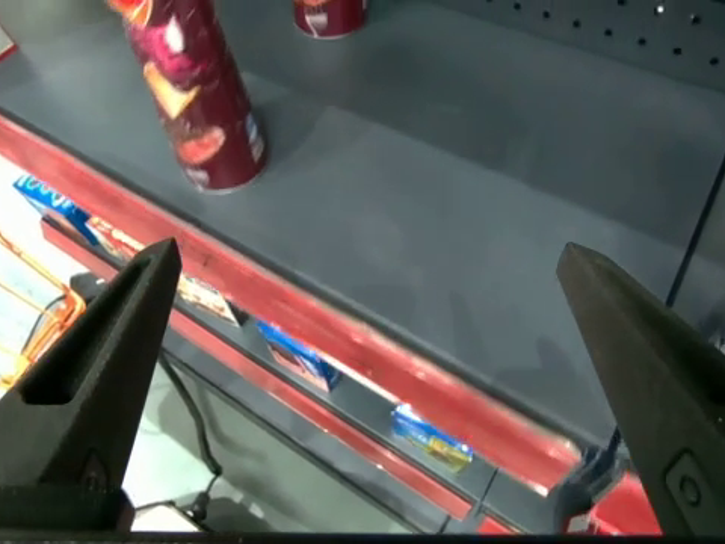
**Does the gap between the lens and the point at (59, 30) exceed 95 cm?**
no

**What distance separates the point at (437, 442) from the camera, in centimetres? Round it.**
56 cm

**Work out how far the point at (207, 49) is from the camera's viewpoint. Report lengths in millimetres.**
262 mm

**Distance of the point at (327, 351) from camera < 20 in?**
yes

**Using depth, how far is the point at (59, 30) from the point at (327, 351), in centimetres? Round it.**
42 cm

